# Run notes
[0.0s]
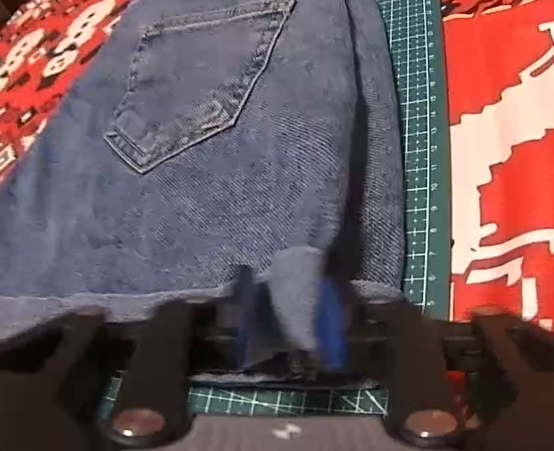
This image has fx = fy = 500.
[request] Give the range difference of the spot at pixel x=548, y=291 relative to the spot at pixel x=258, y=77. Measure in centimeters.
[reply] about -10.1 cm
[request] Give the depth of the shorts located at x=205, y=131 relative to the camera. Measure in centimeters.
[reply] about 24.8 cm
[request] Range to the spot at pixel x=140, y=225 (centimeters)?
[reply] about 24.0 cm
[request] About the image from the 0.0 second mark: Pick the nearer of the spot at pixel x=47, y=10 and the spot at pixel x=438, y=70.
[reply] the spot at pixel x=438, y=70
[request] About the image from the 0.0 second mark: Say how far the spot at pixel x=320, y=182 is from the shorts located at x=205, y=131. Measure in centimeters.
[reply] about 8.1 cm
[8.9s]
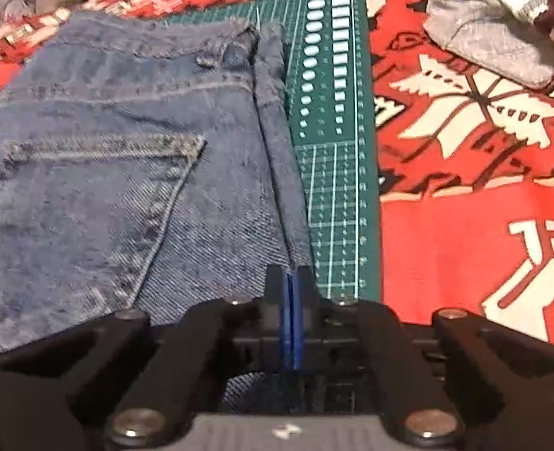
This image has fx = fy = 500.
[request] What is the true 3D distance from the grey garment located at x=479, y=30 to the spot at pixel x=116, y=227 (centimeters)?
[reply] about 22.6 cm
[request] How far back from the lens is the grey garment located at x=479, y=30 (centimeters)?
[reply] about 25.9 cm
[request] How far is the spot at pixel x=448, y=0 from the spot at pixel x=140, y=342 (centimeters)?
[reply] about 27.8 cm
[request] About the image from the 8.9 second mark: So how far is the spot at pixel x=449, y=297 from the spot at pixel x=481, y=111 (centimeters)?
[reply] about 10.7 cm
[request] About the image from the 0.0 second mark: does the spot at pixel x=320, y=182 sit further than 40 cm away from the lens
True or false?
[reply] false
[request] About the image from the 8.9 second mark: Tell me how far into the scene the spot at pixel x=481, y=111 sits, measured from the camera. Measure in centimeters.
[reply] about 22.8 cm
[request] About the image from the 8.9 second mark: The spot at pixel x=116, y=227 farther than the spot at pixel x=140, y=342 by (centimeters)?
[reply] about 11.4 cm
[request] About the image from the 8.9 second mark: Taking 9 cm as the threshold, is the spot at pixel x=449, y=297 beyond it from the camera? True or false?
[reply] true
